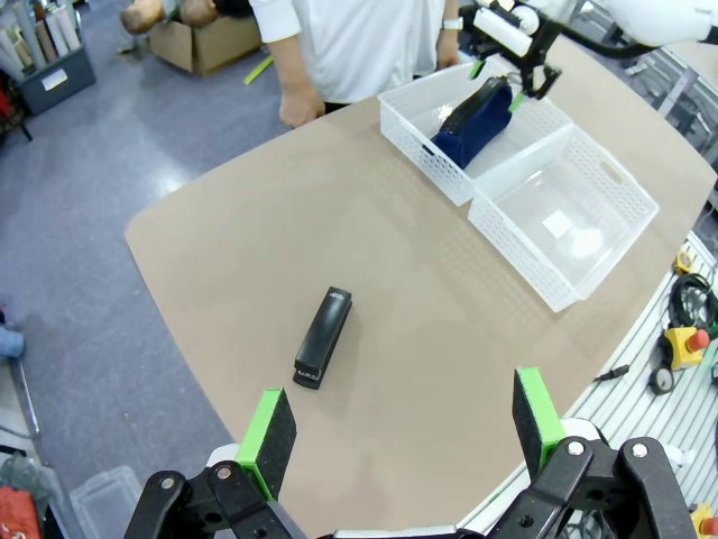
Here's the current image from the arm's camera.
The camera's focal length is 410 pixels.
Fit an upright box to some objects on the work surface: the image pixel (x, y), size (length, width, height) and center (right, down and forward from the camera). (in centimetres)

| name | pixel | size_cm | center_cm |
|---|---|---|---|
| black stapler | [311, 362] | [11.6, 3.3, 5.4] | [-4.1, 8.0, 46.4] |

